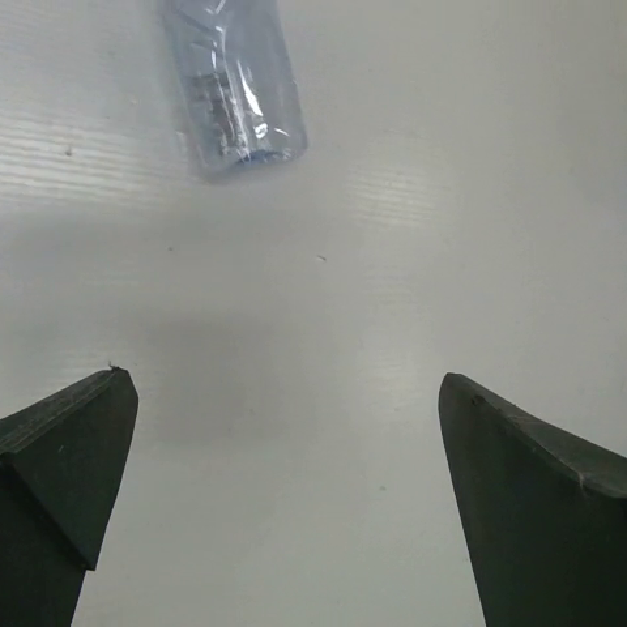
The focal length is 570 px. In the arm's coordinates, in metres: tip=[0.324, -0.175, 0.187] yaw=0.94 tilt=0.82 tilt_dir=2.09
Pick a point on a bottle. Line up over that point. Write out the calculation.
Bottle: pixel (224, 32)
Going straight down, the gripper lands at: (167, 301)
Error right in the image ≈ 0.032 m
Error up in the image ≈ 0.144 m
Image right, in the arm's axes = (cos(yaw), sin(yaw)) = (cos(0.94), sin(0.94)) = (0.590, 0.808)
Image up, in the arm's axes = (-sin(yaw), cos(yaw)) = (-0.808, 0.590)
Move = error right × image right + error up × image up = 0.032 × (0.590, 0.808) + 0.144 × (-0.808, 0.590) = (-0.097, 0.111) m
Goal = tip + move = (0.324, -0.175) + (-0.097, 0.111) = (0.227, -0.064) m
Length of the move = √((-0.097)² + 0.111²) = 0.147 m
Lined up already (within 0.02 m)? 0.147 ≥ 0.02, so no
